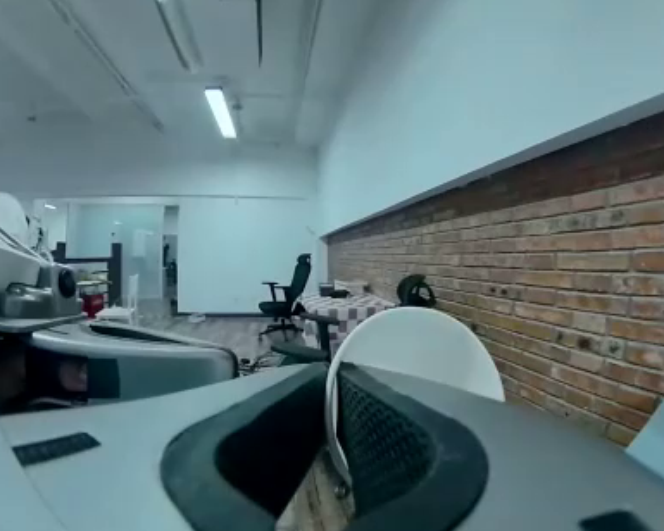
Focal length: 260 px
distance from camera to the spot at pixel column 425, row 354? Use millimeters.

Approx. 125 mm

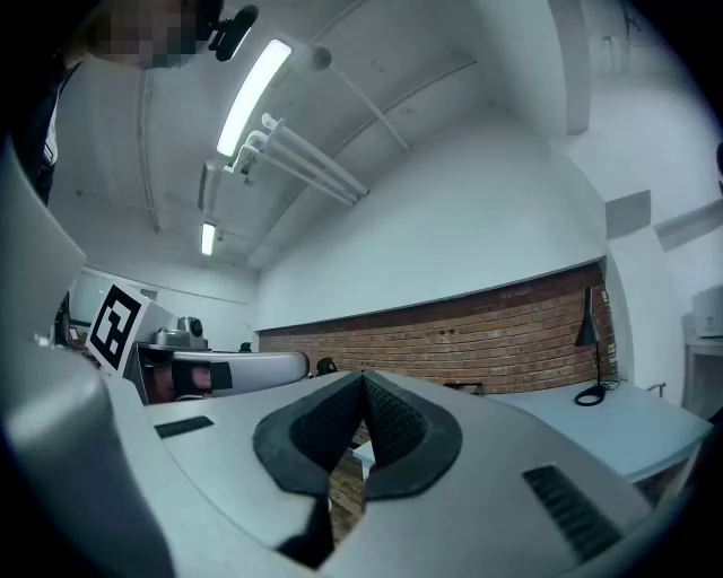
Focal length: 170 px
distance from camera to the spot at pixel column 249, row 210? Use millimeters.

Approx. 1932 mm

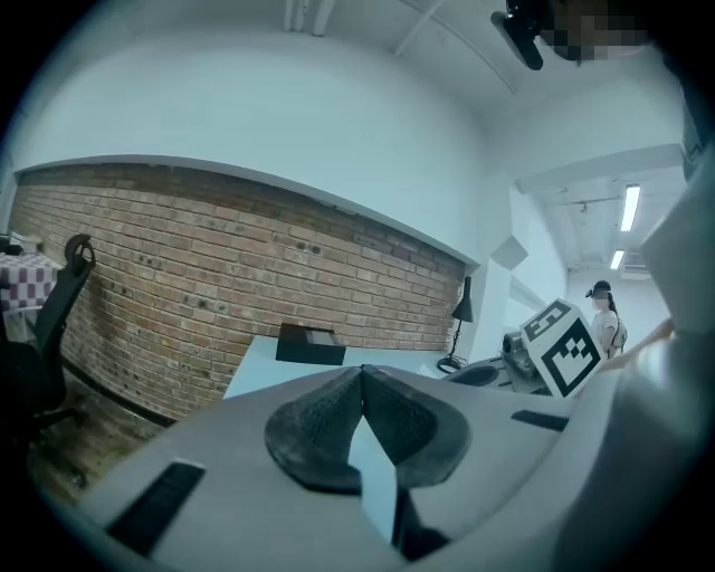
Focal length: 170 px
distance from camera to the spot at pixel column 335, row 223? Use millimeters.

Approx. 791 mm

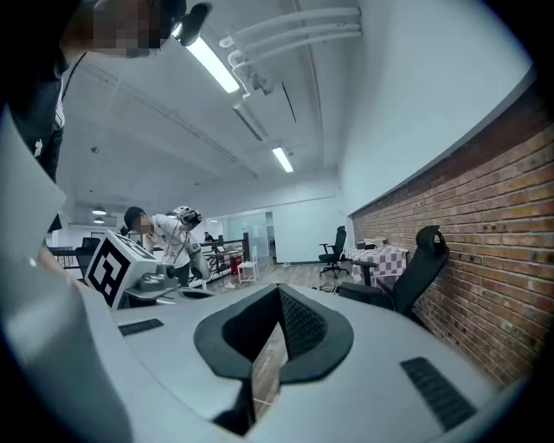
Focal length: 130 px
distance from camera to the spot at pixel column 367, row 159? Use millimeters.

Approx. 1561 mm

